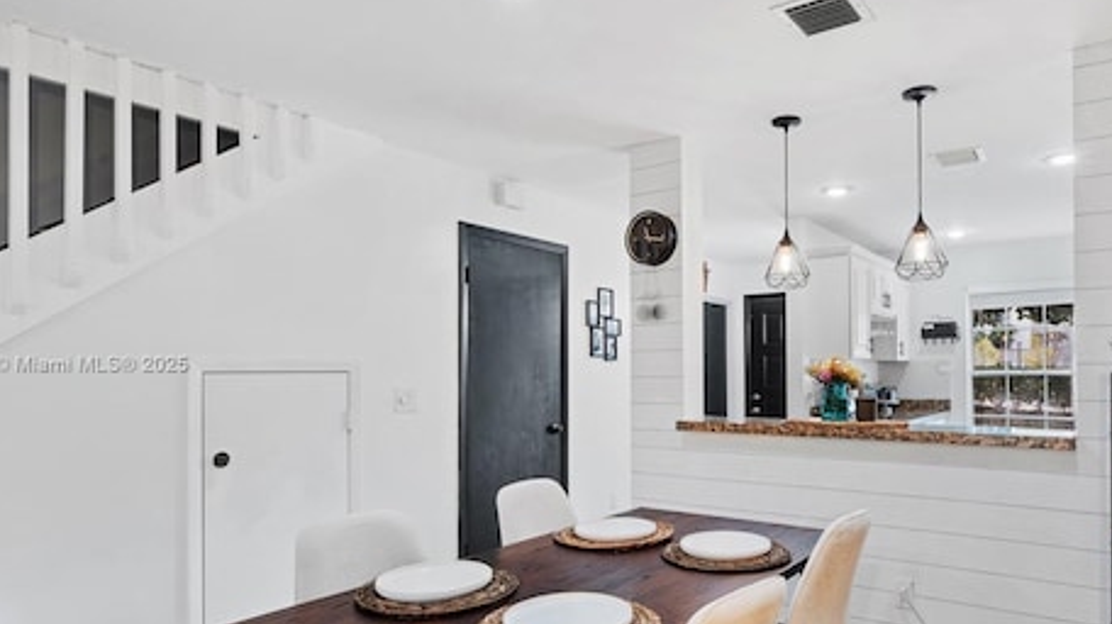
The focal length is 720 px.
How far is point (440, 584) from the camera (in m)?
1.752
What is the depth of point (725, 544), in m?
2.146
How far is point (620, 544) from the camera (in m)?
2.279
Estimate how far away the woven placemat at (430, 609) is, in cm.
166.9
